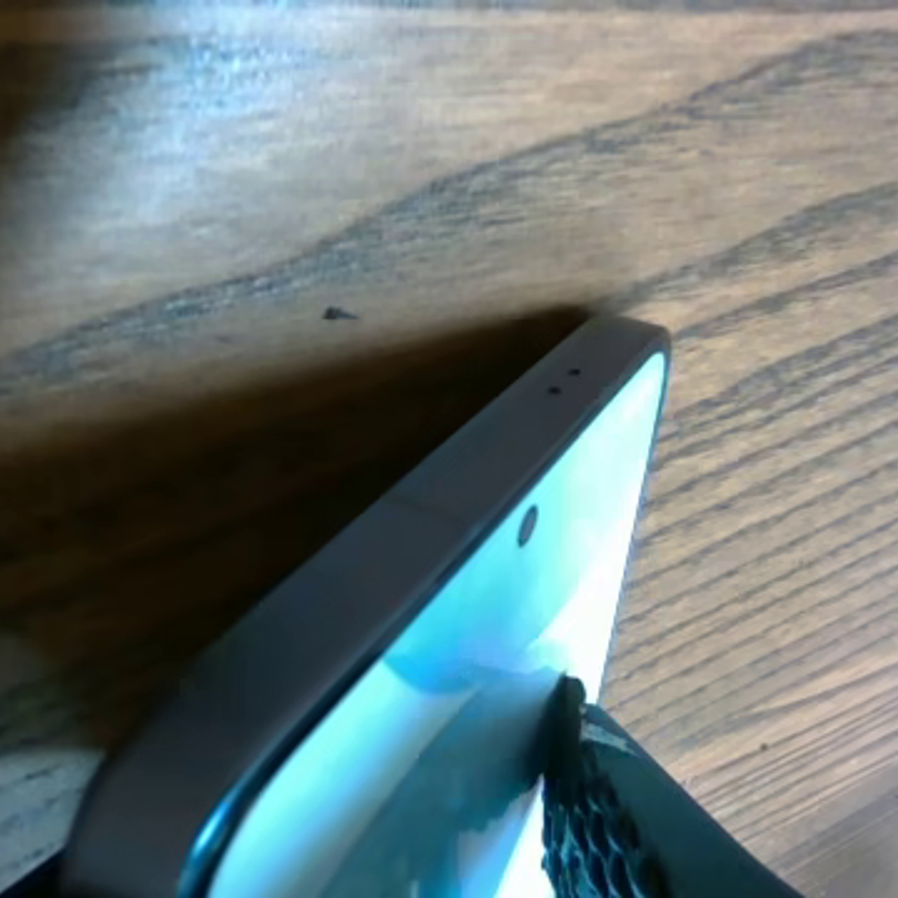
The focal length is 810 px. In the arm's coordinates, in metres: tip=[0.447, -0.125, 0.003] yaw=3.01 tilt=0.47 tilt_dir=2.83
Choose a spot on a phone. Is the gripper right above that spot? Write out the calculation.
Phone: pixel (328, 774)
Going straight down, the gripper lands at: (413, 737)
Error right in the image ≈ -0.017 m
Error up in the image ≈ 0.028 m (measured parallel to the ground, though from here the point appears below the landing spot)
Image right, in the arm's axes = (cos(yaw), sin(yaw)) = (cos(3.01), sin(3.01)) = (-0.991, 0.131)
Image up, in the arm's axes = (-sin(yaw), cos(yaw)) = (-0.131, -0.991)
Move = error right × image right + error up × image up = -0.017 × (-0.991, 0.131) + 0.028 × (-0.131, -0.991) = (0.013, -0.030) m
Goal = tip + move = (0.447, -0.125) + (0.013, -0.030) = (0.460, -0.155) m
Length of the move = √(0.013² + (-0.030)²) = 0.033 m
Lined up (within 0.02 m)? 0.033 ≥ 0.02, so no
